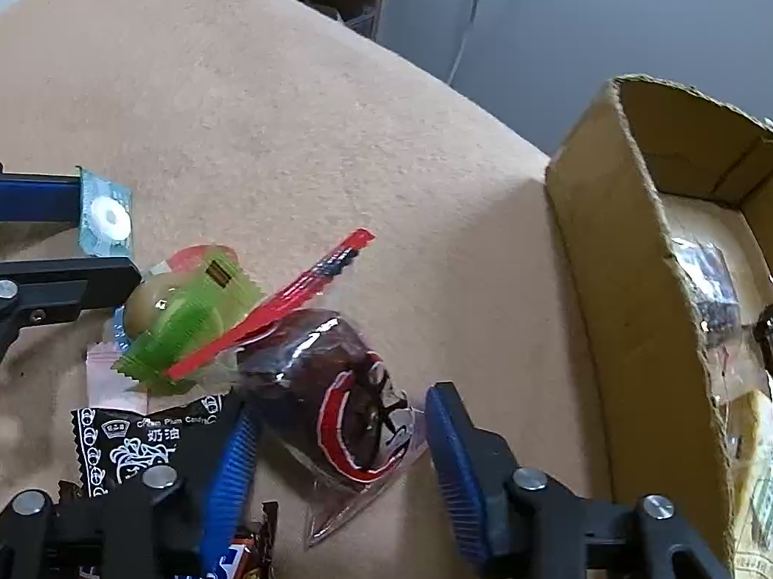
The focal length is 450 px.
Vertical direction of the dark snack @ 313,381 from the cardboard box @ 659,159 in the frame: down
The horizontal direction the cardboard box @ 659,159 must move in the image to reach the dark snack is left.
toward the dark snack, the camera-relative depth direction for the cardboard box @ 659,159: closer
